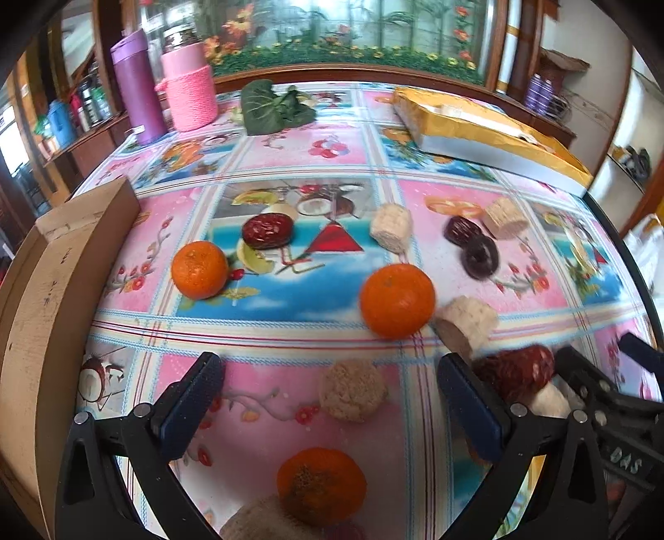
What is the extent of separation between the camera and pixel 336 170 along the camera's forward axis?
0.686 feet

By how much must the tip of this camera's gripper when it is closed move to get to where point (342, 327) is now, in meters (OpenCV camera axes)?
(0.006, -0.011, -0.004)

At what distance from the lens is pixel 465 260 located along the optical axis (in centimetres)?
14.4

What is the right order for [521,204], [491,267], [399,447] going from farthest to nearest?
[521,204] → [491,267] → [399,447]

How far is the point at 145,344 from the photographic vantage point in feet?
0.38

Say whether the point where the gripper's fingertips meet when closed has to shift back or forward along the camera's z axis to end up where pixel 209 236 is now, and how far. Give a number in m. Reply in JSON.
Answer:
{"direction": "forward", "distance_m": 0.035}

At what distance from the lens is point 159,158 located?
0.858 ft

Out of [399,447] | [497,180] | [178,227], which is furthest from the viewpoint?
[497,180]

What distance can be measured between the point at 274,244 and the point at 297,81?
1159mm

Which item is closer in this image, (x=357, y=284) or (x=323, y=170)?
(x=357, y=284)

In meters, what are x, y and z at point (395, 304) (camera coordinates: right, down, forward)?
(0.027, 0.010, 0.105)

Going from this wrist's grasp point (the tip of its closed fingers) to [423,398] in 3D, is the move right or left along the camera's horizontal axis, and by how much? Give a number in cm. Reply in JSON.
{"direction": "right", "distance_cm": 4.3}

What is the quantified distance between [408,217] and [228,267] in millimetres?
113

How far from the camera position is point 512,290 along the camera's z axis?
0.14 metres

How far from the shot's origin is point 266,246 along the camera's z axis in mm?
150

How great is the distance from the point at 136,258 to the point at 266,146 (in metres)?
0.18

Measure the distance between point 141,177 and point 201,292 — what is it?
236mm

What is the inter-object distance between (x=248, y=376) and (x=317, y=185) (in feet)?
0.49

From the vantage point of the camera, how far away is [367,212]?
0.18 meters

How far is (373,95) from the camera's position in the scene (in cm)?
36.1

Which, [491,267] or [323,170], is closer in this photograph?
[491,267]

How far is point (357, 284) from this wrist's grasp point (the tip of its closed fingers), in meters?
0.04

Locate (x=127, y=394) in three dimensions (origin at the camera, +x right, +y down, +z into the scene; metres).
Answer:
(-0.113, 0.064, 0.097)

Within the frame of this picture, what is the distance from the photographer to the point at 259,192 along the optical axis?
0.631 ft

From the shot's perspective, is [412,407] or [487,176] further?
[487,176]

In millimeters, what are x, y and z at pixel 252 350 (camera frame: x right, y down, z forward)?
(-39, 35, 118)

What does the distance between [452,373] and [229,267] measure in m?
0.14
